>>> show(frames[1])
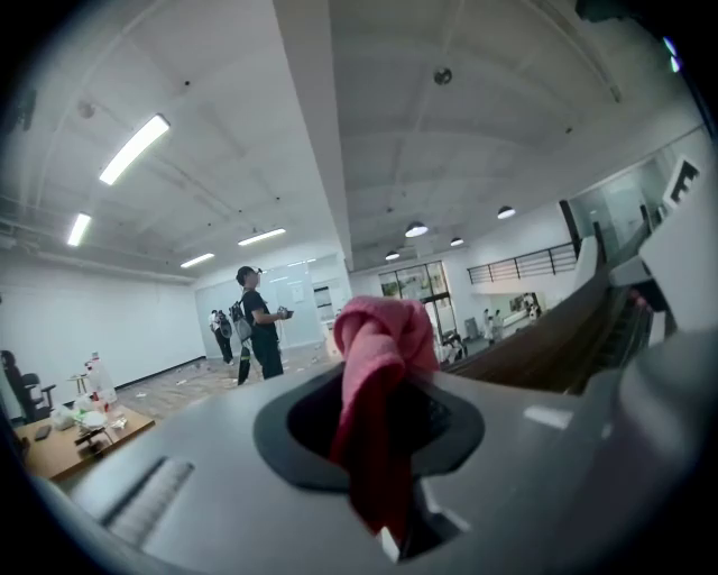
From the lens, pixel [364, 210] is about 4.89 m away.
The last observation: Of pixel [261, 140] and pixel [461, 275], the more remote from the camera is pixel [461, 275].
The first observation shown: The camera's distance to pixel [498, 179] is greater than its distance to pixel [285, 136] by 1.83 m.
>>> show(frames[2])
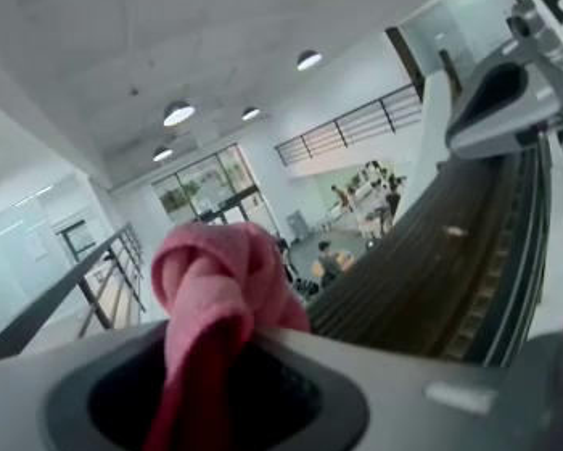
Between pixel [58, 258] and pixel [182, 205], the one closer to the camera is pixel [58, 258].
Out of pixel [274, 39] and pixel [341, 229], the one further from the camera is pixel [341, 229].
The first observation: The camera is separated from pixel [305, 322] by 4.39 m.
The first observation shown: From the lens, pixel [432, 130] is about 2.42 m away.
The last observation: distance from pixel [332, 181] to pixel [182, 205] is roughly 5.79 m
